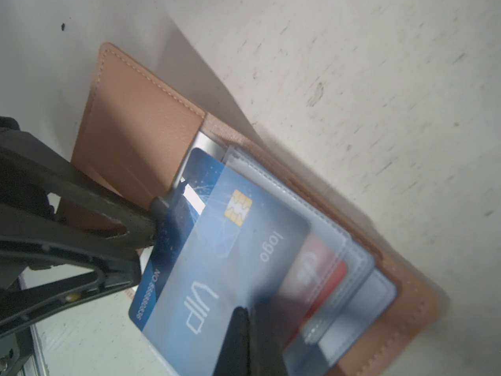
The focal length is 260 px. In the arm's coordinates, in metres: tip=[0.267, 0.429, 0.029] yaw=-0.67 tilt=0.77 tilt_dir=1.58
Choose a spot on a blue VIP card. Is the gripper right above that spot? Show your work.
Blue VIP card: at (231, 237)
Spot straight below the gripper: (247, 304)
Error right in the picture ~ 0.000 m
Error up in the picture ~ 0.026 m
Picture right, in the arm's axes = (cos(yaw), sin(yaw)) = (cos(-0.67), sin(-0.67)) = (0.784, -0.621)
Picture up, in the arm's axes = (-sin(yaw), cos(yaw)) = (0.621, 0.784)
Move = error right * picture right + error up * picture up = 0.000 * (0.784, -0.621) + 0.026 * (0.621, 0.784) = (0.016, 0.020) m
Goal = tip + move = (0.267, 0.429) + (0.016, 0.020) = (0.283, 0.449) m
Length of the move = sqrt(0.016**2 + 0.020**2) = 0.026 m
Lined up (within 0.02 m)? 0.026 >= 0.02, so no
